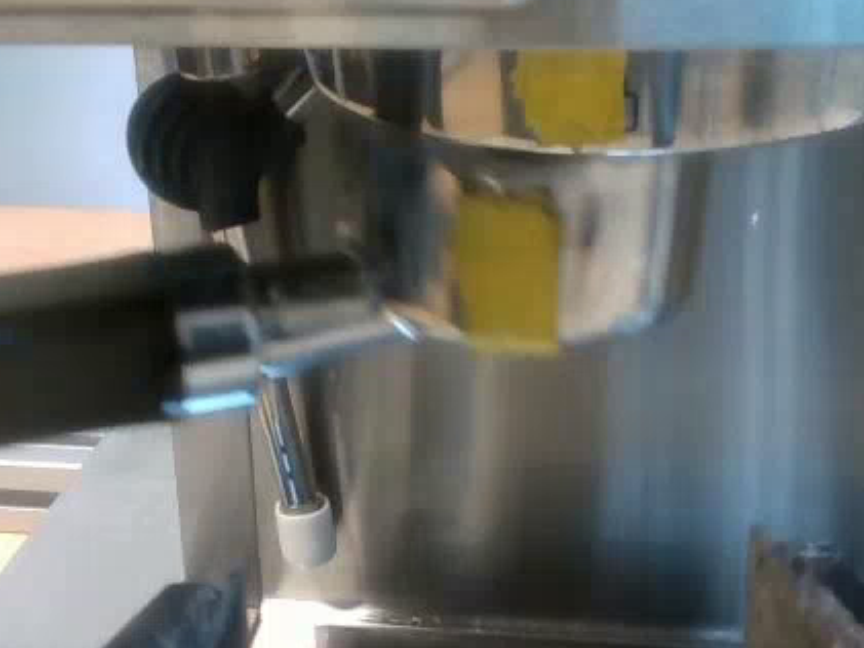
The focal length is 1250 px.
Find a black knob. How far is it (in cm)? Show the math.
Position in the image: (204, 144)
Opposite edges: (170, 201), (250, 74)
Apparent span = √((250 - 170)² + (201 - 74)²) = 150 px
True span ≈ 3.0 cm
Distance from the camera = focal length × true span / apparent span = 1250 × 3.0 / 150 = 25.0 cm
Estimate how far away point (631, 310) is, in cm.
17.9
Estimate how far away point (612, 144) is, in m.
0.149
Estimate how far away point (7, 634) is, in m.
0.313
